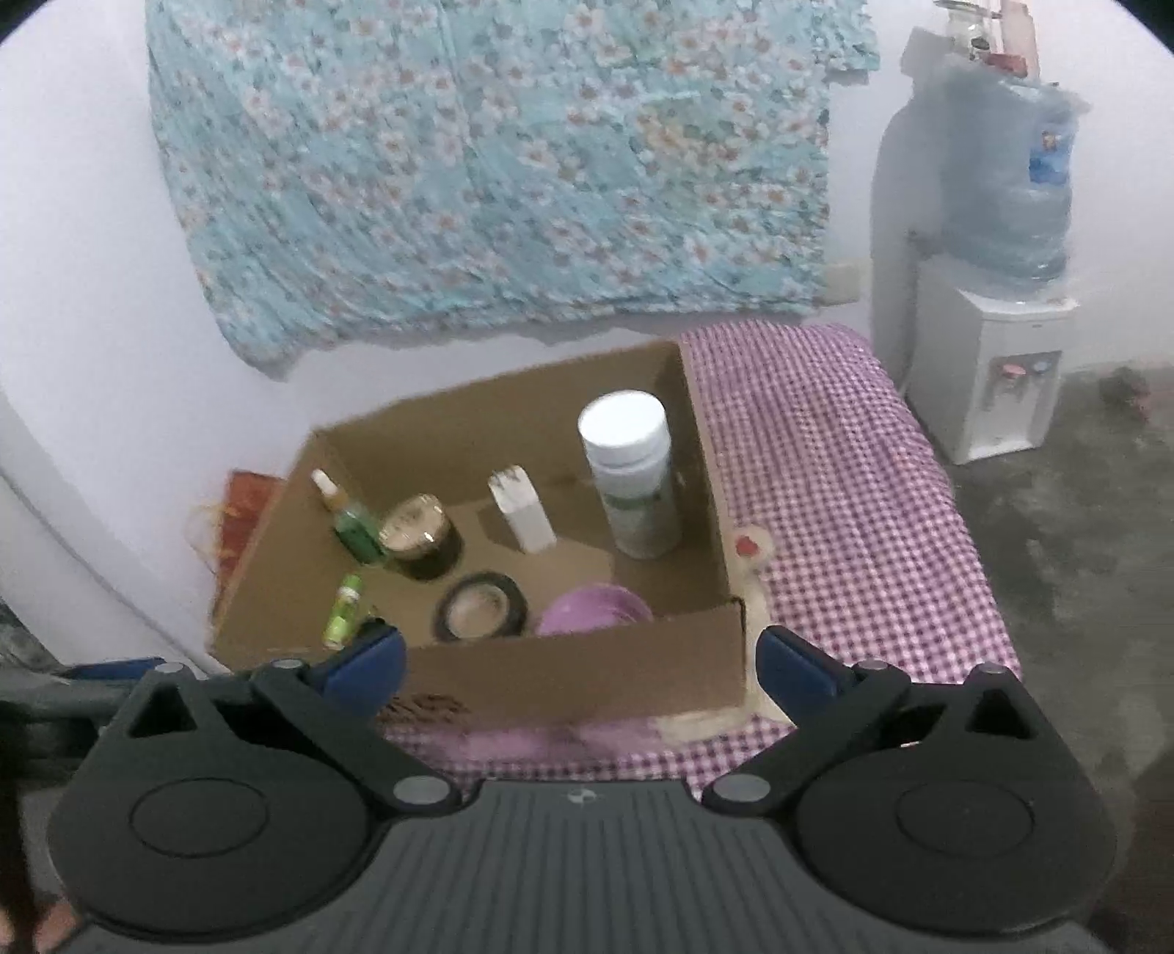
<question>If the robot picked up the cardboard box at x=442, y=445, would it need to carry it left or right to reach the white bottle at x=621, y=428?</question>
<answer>right</answer>
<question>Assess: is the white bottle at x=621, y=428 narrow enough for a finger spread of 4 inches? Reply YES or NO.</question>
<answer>YES</answer>
